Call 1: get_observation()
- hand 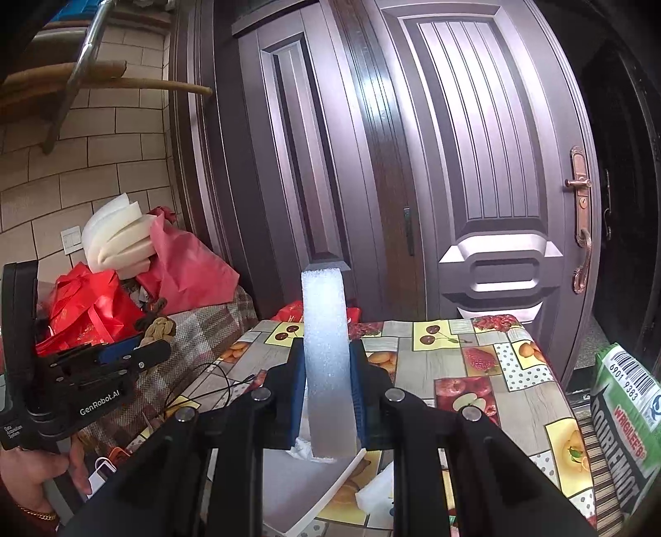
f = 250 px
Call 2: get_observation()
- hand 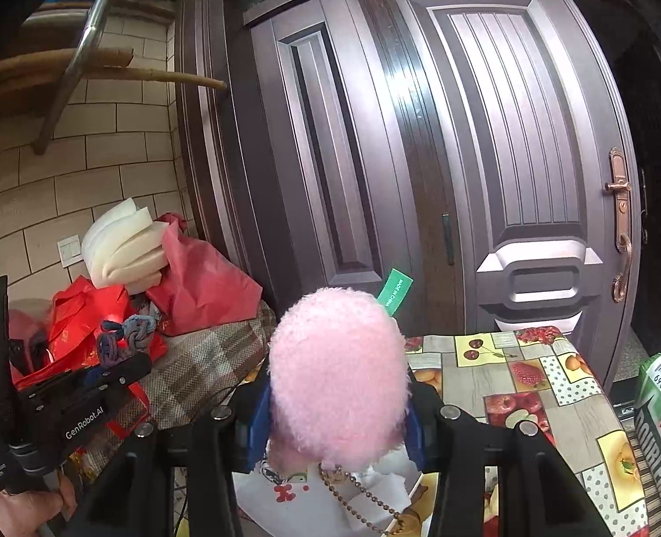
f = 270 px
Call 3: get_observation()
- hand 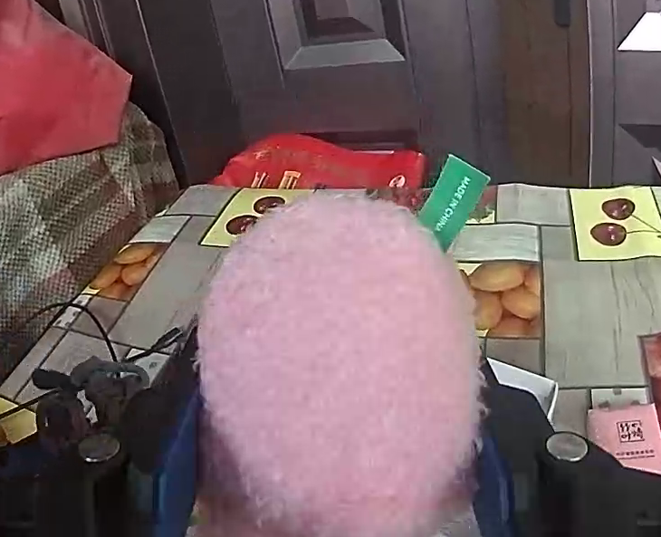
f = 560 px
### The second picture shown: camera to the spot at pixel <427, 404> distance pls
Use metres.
0.079

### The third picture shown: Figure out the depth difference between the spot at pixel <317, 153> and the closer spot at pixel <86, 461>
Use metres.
0.859

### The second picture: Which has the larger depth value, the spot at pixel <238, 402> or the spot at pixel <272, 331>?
spot at pixel <272, 331>

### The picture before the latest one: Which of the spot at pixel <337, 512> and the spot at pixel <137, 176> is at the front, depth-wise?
spot at pixel <337, 512>

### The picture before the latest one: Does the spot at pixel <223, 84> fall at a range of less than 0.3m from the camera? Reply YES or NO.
NO

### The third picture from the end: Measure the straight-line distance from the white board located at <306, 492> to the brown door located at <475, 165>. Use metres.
0.956

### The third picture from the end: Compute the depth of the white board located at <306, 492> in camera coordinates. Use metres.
0.279

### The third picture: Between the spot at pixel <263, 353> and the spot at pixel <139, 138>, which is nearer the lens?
spot at pixel <263, 353>

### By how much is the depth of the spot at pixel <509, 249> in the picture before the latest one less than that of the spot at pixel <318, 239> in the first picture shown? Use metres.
0.225

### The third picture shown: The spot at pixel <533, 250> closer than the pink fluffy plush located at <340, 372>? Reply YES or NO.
NO

